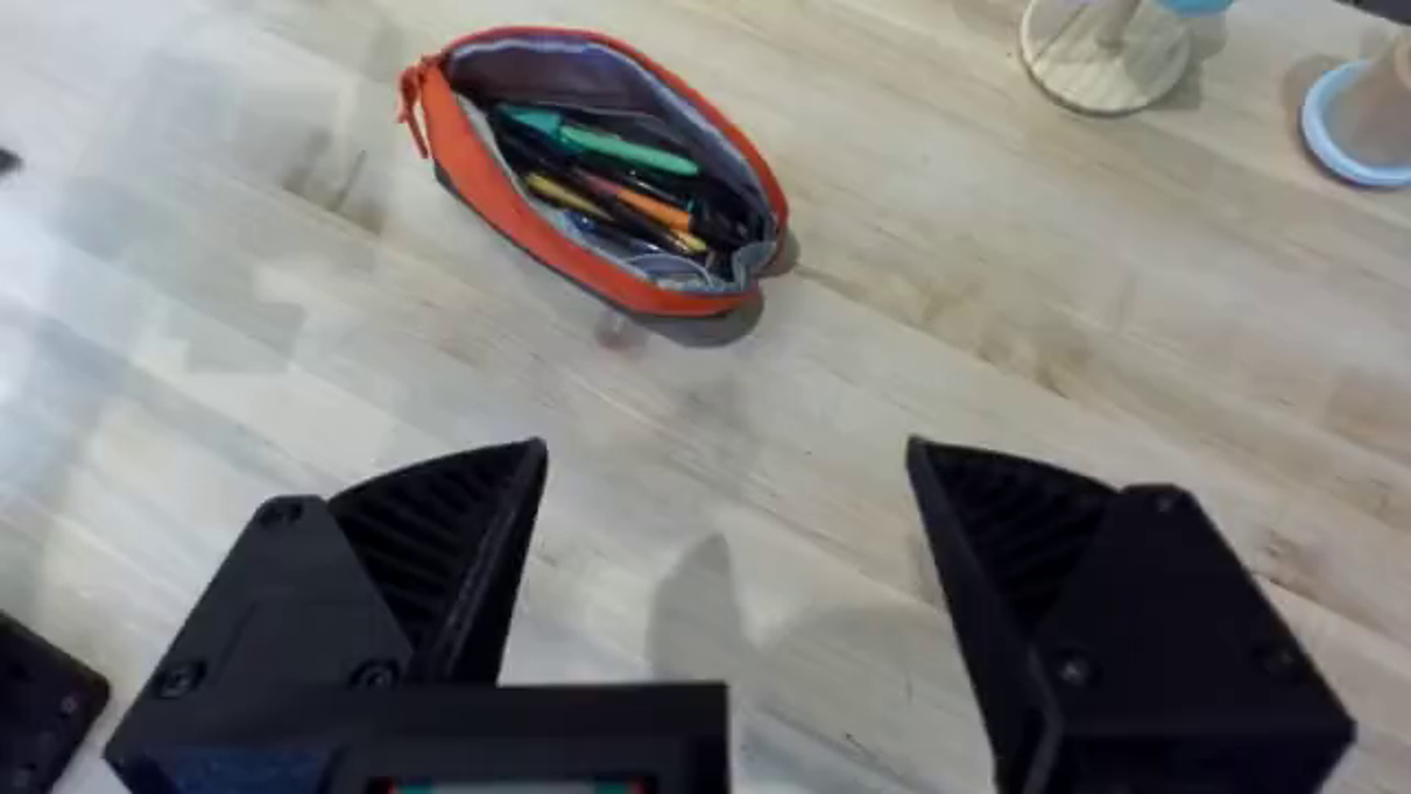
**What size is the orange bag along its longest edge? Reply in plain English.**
Probably 8.1 in.

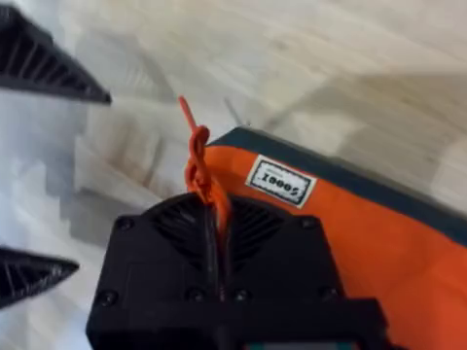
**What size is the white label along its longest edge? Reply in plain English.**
Probably 1.5 in.

